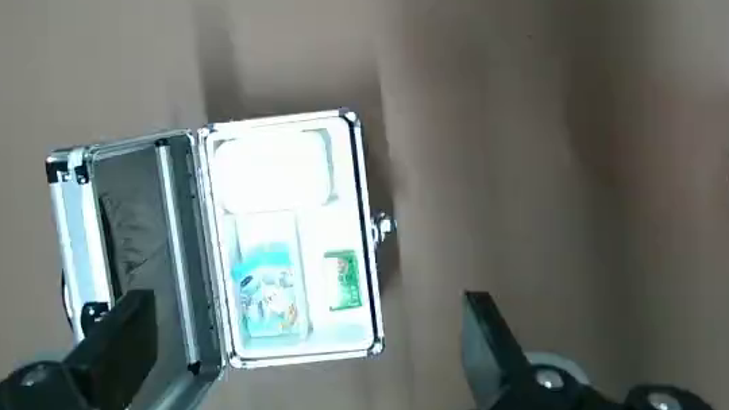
Looking at the image, does the open metal case at pixel (230, 246) sit to the right of the end effector?
No.
depth of the open metal case at pixel (230, 246)
Roughly is fine.
547 millimetres.
